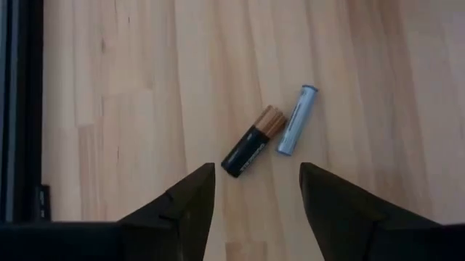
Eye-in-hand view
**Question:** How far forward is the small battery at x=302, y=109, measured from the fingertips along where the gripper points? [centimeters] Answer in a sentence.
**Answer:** Counting only the direction the gripper points, the small battery at x=302, y=109 is ahead of the jaw tips by 3.3 cm.

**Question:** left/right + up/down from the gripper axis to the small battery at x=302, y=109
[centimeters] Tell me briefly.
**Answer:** You'd move 2.8 cm right and 2.3 cm up.

